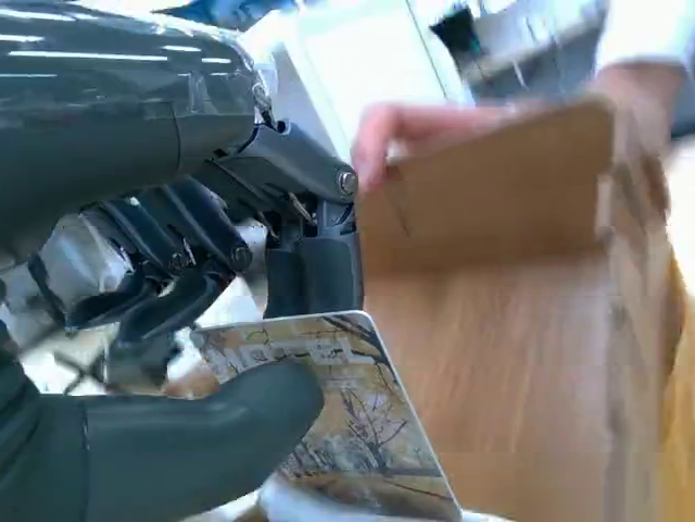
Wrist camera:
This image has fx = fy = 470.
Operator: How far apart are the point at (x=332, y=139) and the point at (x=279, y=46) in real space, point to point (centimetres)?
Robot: 8.5 cm
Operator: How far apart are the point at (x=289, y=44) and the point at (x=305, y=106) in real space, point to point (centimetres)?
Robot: 5.0 cm
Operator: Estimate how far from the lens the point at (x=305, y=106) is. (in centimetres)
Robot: 38.3 cm
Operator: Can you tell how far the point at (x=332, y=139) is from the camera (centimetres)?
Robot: 38.7 cm
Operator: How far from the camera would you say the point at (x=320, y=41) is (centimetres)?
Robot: 40.4 cm
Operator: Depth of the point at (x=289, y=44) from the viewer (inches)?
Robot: 14.8 in
